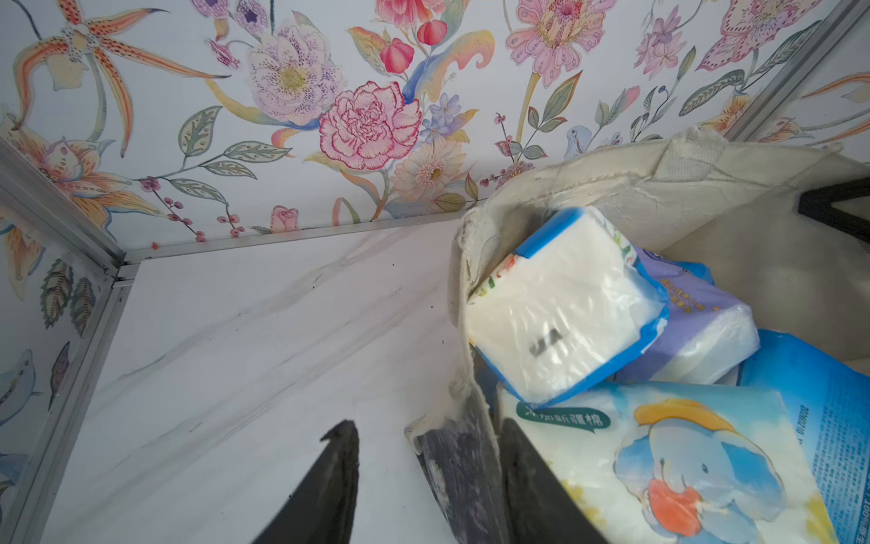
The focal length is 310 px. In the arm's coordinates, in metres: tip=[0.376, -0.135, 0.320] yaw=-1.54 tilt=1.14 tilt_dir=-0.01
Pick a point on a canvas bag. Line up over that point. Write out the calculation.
Canvas bag: pixel (663, 186)
Spot straight below the gripper: (405, 498)
Gap right in the image ~ 0.157 m
Gap up in the image ~ 0.145 m
Image right, in the arm's axes = (cos(yaw), sin(yaw)) = (cos(-1.54), sin(-1.54)) = (0.031, -1.000)
Image up, in the arm's axes = (-sin(yaw), cos(yaw)) = (1.000, 0.031)
Move = gap right * image right + gap up * image up = 0.157 * (0.031, -1.000) + 0.145 * (1.000, 0.031) = (0.150, -0.153) m
New position = tip + move = (0.376, -0.135) + (0.150, -0.153) = (0.526, -0.288) m
Distance to move = sqrt(0.150**2 + (-0.153)**2) = 0.214 m
Lined up before moving (within 0.02 m)? 0.214 >= 0.02, so no
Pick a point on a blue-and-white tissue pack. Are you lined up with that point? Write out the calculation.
Blue-and-white tissue pack: pixel (566, 314)
Spot straight below the gripper: (405, 498)
Gap right in the image ~ 0.065 m
Gap up in the image ~ 0.053 m
Image right, in the arm's axes = (cos(yaw), sin(yaw)) = (cos(-1.54), sin(-1.54)) = (0.031, -1.000)
Image up, in the arm's axes = (-sin(yaw), cos(yaw)) = (1.000, 0.031)
Move = gap right * image right + gap up * image up = 0.065 * (0.031, -1.000) + 0.053 * (1.000, 0.031) = (0.055, -0.063) m
New position = tip + move = (0.376, -0.135) + (0.055, -0.063) = (0.431, -0.198) m
Distance to move = sqrt(0.055**2 + (-0.063)**2) = 0.084 m
Lined up (within 0.02 m)? 0.084 >= 0.02, so no
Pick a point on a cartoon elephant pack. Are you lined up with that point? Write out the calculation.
Cartoon elephant pack: pixel (705, 482)
Spot straight below the gripper: (405, 498)
Gap right in the image ~ 0.123 m
Gap up in the image ~ -0.007 m (measured parallel to the ground, though from here the point appears above the landing spot)
Image right, in the arm's axes = (cos(yaw), sin(yaw)) = (cos(-1.54), sin(-1.54)) = (0.031, -1.000)
Image up, in the arm's axes = (-sin(yaw), cos(yaw)) = (1.000, 0.031)
Move = gap right * image right + gap up * image up = 0.123 * (0.031, -1.000) + (-0.007) * (1.000, 0.031) = (-0.003, -0.123) m
New position = tip + move = (0.376, -0.135) + (-0.003, -0.123) = (0.373, -0.258) m
Distance to move = sqrt((-0.003)**2 + (-0.123)**2) = 0.123 m
Lined up (within 0.02 m)? 0.123 >= 0.02, so no
